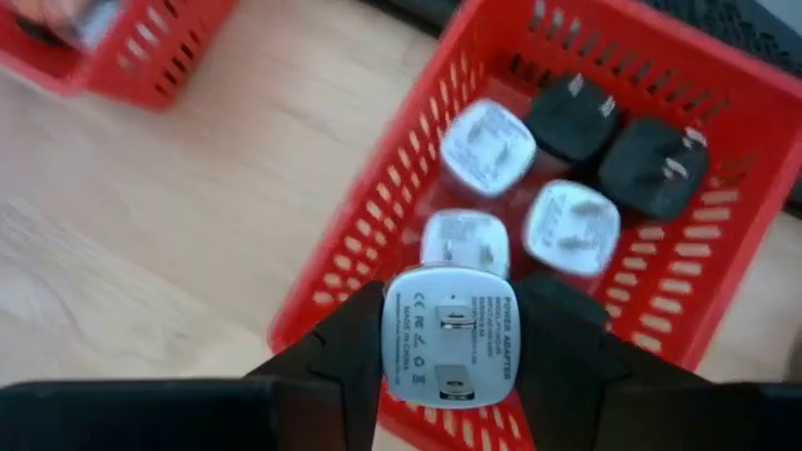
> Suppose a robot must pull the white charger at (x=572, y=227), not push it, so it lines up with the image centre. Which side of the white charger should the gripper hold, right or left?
Left.
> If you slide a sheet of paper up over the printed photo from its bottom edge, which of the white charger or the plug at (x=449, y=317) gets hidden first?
The plug.
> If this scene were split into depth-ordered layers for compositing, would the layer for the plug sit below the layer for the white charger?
No.
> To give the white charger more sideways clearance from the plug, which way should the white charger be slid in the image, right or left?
Right.
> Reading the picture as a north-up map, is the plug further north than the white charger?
No.
